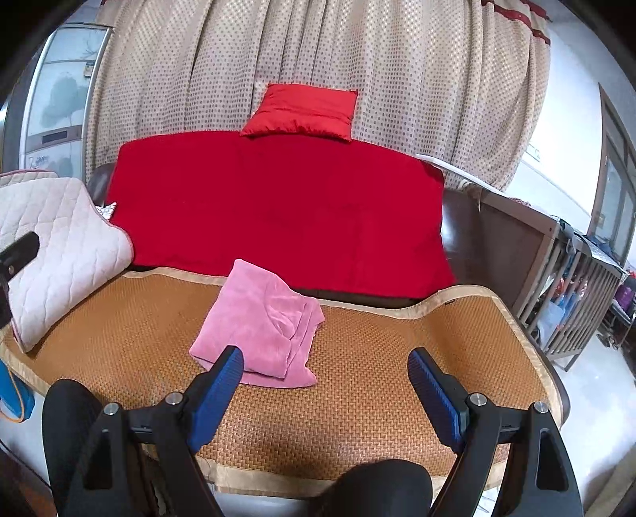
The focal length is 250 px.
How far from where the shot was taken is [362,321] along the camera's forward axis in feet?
2.008

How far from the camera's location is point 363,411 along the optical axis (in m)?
0.368

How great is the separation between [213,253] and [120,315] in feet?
1.130

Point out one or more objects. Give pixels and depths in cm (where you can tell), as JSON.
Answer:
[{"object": "red blanket", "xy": [278, 207], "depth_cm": 72.5}, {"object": "red cushion", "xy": [302, 111], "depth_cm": 75.1}, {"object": "pink garment", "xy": [260, 318], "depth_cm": 42.0}, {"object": "wooden crib", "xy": [572, 286]}]

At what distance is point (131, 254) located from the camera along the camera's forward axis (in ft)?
2.048

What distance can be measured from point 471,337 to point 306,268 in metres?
0.484

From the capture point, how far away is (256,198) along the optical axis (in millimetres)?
728

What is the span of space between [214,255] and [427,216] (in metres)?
0.703

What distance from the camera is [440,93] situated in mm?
758

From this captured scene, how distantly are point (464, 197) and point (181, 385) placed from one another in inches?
43.73

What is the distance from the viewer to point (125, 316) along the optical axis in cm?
42.2

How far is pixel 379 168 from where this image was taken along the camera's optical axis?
73.5cm

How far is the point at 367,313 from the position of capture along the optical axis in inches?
25.66

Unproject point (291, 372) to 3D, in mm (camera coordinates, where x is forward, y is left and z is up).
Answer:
(373, 49, -151)

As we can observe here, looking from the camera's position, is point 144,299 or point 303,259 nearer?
point 144,299

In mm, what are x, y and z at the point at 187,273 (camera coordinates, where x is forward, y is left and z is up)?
(654, 404, 17)

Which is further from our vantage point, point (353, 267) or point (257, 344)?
point (353, 267)

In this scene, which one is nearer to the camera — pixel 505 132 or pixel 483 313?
pixel 483 313
